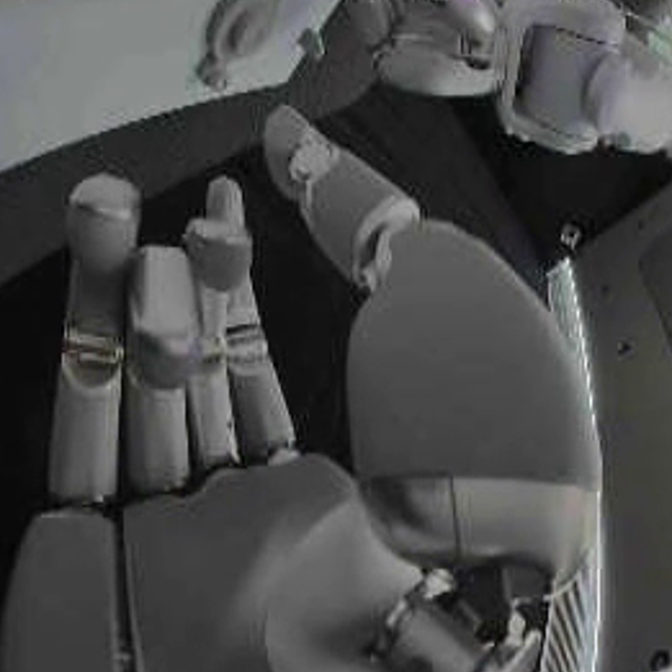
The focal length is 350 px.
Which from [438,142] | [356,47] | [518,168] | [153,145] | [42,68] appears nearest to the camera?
[42,68]

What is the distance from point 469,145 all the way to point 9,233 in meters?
2.64

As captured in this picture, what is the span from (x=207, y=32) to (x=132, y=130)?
0.08 metres

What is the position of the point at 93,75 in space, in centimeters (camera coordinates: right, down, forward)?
(-13.1, -10.9, 13.4)

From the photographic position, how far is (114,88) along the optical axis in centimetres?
15.6

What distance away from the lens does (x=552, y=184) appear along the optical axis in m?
2.34

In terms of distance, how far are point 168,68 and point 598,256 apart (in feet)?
10.25

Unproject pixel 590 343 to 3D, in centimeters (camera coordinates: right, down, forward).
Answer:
(191.9, 12.0, 226.0)

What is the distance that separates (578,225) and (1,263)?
3.21m

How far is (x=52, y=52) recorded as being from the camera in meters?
0.10

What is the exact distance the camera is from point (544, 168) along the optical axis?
2308 mm

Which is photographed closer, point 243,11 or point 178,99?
point 243,11

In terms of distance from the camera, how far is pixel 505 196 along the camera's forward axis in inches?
101.62

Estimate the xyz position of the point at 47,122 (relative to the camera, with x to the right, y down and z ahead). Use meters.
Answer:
(-0.157, -0.088, 0.130)

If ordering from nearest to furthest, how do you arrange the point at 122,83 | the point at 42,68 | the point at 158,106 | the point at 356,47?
the point at 42,68 < the point at 122,83 < the point at 158,106 < the point at 356,47

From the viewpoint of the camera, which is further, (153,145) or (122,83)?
(153,145)

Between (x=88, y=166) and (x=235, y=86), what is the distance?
148mm

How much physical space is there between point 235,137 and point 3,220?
286mm

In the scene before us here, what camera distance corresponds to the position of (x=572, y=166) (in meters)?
2.16

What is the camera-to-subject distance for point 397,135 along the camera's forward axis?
165.1 centimetres

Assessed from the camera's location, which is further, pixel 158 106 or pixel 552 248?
pixel 552 248

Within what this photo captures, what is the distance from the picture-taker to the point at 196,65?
0.666 feet

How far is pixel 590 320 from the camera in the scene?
230.4cm
